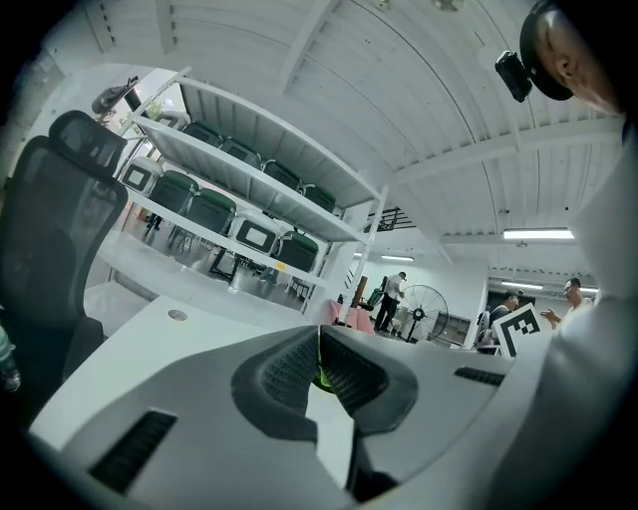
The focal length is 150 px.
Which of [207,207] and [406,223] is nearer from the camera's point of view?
[207,207]

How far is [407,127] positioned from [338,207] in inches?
52.69

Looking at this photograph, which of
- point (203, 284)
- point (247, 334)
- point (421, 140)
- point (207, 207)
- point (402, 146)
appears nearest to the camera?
point (247, 334)

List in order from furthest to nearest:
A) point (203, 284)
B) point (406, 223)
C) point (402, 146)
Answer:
point (406, 223), point (402, 146), point (203, 284)

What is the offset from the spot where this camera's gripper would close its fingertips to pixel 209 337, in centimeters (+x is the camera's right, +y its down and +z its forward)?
(-31.2, 18.7, 22.2)

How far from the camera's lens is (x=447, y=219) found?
254.5cm

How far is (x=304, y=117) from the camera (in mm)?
1540

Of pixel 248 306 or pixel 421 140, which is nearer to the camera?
pixel 248 306

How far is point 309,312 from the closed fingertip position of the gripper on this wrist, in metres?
1.547

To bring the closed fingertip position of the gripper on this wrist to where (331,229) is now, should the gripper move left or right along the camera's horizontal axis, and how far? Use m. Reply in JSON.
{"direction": "right", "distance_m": 0.096}

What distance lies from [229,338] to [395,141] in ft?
8.199

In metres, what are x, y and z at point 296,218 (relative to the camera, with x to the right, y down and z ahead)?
(-0.208, -0.296, 1.356)

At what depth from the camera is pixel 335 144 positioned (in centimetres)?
175.3

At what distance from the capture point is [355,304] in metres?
4.512

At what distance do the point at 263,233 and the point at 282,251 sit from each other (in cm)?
17.4

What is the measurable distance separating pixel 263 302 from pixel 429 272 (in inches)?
191.57

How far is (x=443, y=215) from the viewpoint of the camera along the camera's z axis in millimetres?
2508

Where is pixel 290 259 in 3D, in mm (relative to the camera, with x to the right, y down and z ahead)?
(-198, 60, 1031)

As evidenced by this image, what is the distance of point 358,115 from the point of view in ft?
4.833

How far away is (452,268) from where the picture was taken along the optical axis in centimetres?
358.8

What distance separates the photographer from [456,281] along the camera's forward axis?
11.034 feet

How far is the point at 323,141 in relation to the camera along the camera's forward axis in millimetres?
1730

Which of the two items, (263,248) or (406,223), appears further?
(406,223)

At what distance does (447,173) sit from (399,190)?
80.4 cm

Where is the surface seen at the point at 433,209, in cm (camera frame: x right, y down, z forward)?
(224.3, -81.4, 251.0)

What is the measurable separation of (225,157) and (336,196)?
1.131 m

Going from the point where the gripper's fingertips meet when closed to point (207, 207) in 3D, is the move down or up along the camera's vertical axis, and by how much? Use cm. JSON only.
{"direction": "up", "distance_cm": 32.0}
